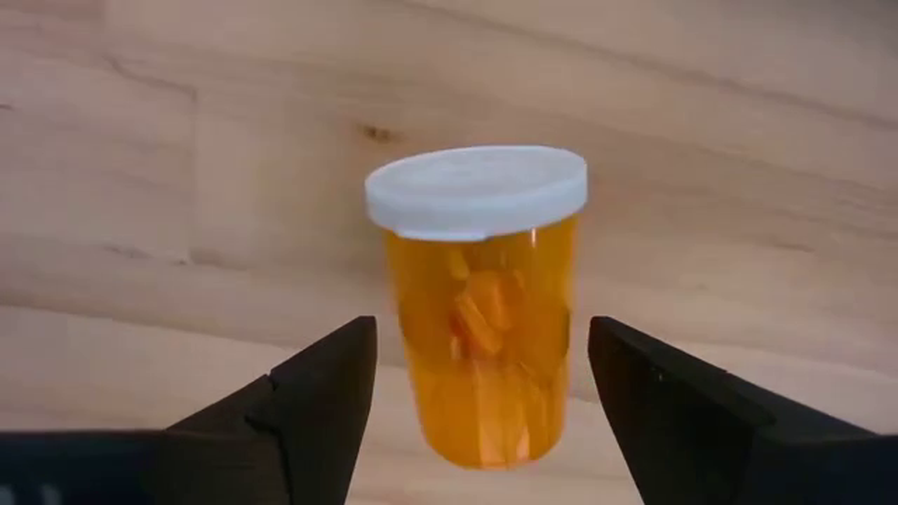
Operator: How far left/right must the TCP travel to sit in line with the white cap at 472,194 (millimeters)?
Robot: 5 mm to the left
